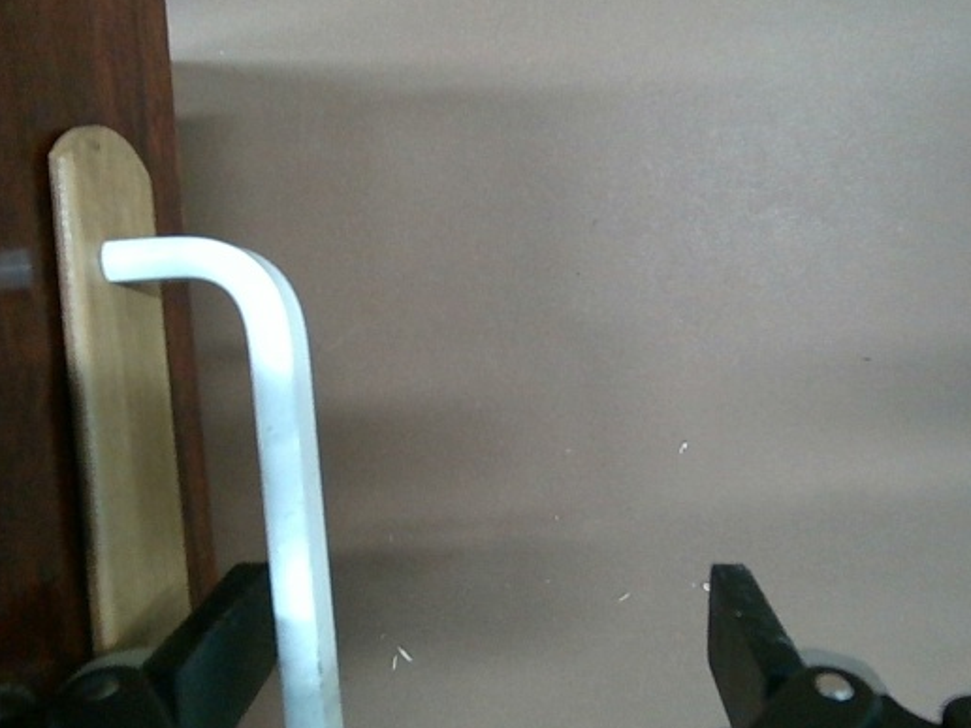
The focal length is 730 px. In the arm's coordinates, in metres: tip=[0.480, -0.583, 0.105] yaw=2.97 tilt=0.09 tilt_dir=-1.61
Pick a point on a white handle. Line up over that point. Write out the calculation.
White handle: at (285, 422)
Going straight down, the gripper lands at: (517, 490)
Gap right in the image ≈ -0.032 m
Gap up in the image ≈ 0.046 m
Image right, in the arm's axes = (cos(yaw), sin(yaw)) = (cos(2.97), sin(2.97)) = (-0.985, 0.171)
Image up, in the arm's axes = (-sin(yaw), cos(yaw)) = (-0.171, -0.985)
Move = gap right * image right + gap up * image up = -0.032 * (-0.985, 0.171) + 0.046 * (-0.171, -0.985) = (0.024, -0.051) m
New position = tip + move = (0.480, -0.583) + (0.024, -0.051) = (0.504, -0.634) m
Length of the move = sqrt(0.024^2 + (-0.051)^2) = 0.056 m
Already lined up (within 0.02 m)? 0.056 >= 0.02, so no
